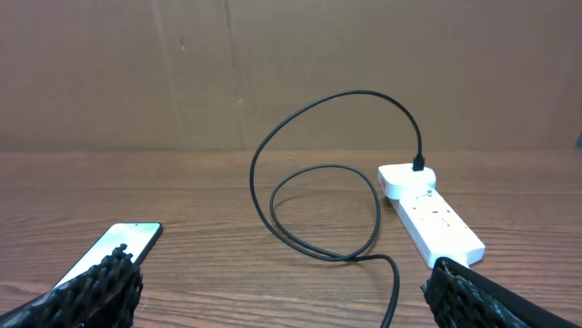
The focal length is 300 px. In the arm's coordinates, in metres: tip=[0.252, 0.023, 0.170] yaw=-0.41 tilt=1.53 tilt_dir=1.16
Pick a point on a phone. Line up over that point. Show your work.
Phone: at (138, 235)
Spot straight below the gripper: below the image
Gap right in the image ≈ -0.210 m
Gap up in the image ≈ 0.234 m
Image right, in the arm's axes = (cos(yaw), sin(yaw)) = (cos(-0.41), sin(-0.41)) = (0.917, -0.399)
Image up, in the arm's axes = (-sin(yaw), cos(yaw)) = (0.399, 0.917)
Move = gap right × image right + gap up × image up = -0.210 × (0.917, -0.399) + 0.234 × (0.399, 0.917) = (-0.099, 0.298) m
New position = tip + move = (0.252, 0.023) + (-0.099, 0.298) = (0.153, 0.321) m
Length of the move = √((-0.099)² + 0.298²) = 0.314 m
Lined up already (within 0.02 m)? 0.314 ≥ 0.02, so no
